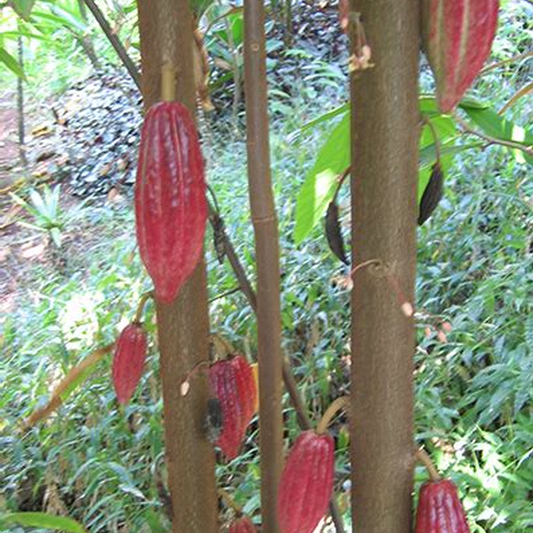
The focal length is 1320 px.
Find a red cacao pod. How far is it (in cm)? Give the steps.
Position in the image: (169, 198)
Endpoints: (169, 102), (171, 301)
Span in the image = √((171 − 169)² + (301 − 102)²) = 199 px
Real span ≈ 17.5 cm
Distance = focal length × real span / span in the image = 1320 × 17.5 / 199 = 116.1 cm
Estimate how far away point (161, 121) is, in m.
1.14
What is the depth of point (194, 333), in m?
1.35
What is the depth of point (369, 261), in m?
1.18
